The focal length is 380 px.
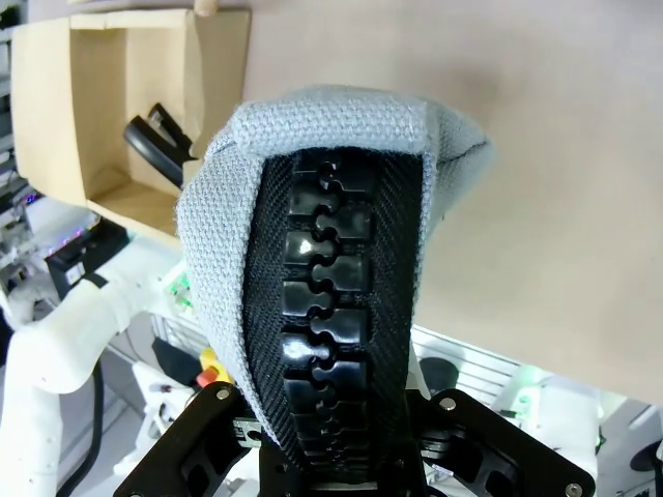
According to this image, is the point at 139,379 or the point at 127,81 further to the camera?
the point at 139,379

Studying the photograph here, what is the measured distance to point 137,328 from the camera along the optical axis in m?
2.71

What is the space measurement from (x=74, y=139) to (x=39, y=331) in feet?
0.96

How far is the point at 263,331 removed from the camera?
63 mm

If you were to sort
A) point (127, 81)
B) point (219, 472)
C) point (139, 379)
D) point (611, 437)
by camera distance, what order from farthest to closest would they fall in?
point (611, 437)
point (139, 379)
point (127, 81)
point (219, 472)

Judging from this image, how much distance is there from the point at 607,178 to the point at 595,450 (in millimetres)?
453

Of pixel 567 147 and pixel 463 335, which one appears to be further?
pixel 463 335

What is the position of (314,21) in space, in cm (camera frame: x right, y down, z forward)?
(-1.5, -20.7, 28.6)

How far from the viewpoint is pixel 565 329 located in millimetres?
344

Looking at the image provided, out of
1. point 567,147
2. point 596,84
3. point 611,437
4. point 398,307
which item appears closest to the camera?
point 398,307

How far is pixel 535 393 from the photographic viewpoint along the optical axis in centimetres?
53.1

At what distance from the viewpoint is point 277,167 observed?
62mm

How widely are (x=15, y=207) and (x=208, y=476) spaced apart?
2419 mm

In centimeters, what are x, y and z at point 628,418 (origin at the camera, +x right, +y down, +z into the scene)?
(148.1, 80.8, 133.4)

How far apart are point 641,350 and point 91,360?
29.58 inches

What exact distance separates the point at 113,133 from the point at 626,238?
0.58 m

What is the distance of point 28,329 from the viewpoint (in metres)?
0.45

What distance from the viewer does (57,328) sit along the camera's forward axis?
45.6 centimetres

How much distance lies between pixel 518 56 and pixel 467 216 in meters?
0.15

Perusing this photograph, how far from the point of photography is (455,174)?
0.281 ft

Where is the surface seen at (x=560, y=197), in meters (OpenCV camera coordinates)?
(0.199, -0.052, 0.284)

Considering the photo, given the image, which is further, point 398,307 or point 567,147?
point 567,147

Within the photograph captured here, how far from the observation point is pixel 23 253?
67.09 inches
